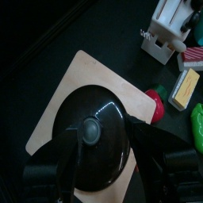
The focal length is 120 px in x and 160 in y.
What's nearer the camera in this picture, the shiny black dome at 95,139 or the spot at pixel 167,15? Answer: the shiny black dome at 95,139
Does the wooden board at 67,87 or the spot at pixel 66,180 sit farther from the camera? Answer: the wooden board at 67,87
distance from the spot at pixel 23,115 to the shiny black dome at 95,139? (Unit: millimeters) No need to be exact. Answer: 240 mm
